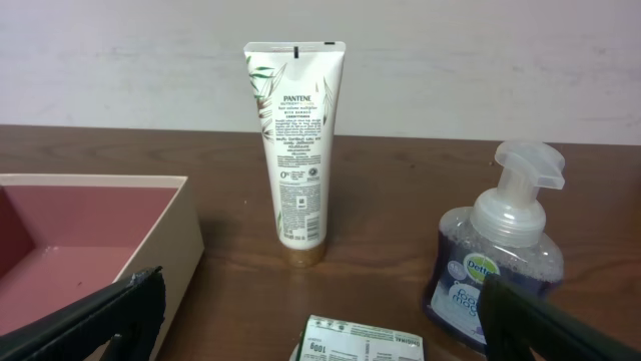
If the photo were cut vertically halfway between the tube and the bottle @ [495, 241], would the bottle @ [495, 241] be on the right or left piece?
Right

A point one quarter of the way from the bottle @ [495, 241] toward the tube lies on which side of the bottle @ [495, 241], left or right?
Left

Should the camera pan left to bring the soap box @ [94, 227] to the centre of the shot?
Yes

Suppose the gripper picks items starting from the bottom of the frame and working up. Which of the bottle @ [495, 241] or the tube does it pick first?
The bottle

